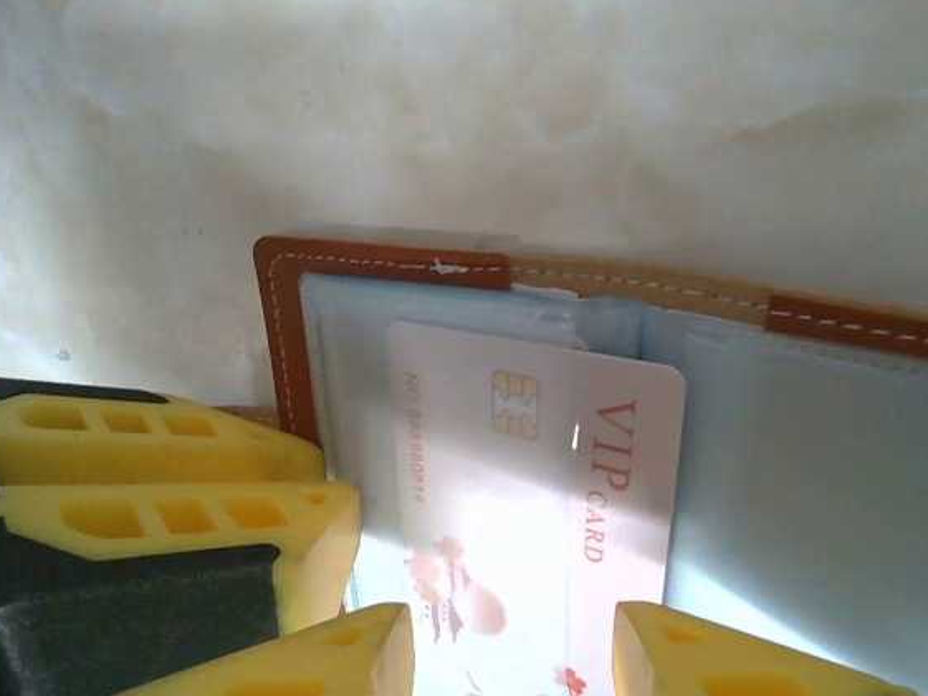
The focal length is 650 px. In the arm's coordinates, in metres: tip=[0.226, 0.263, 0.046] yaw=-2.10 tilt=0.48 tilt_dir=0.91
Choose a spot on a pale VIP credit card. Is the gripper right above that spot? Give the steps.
Pale VIP credit card: pixel (536, 450)
Spot straight below the gripper: (577, 540)
Gap right in the picture ≈ -0.009 m
Gap up in the picture ≈ 0.016 m
Picture right, in the arm's axes = (cos(yaw), sin(yaw)) = (cos(-2.10), sin(-2.10)) = (-0.505, -0.863)
Picture up, in the arm's axes = (-sin(yaw), cos(yaw)) = (0.863, -0.505)
Move = gap right × picture right + gap up × picture up = -0.009 × (-0.505, -0.863) + 0.016 × (0.863, -0.505) = (0.018, 0.000) m
New position = tip + move = (0.226, 0.263) + (0.018, 0.000) = (0.244, 0.263) m
Distance to move = √(0.018² + 0.000²) = 0.018 m
Lined up (within 0.02 m)? 0.018 < 0.02, so yes
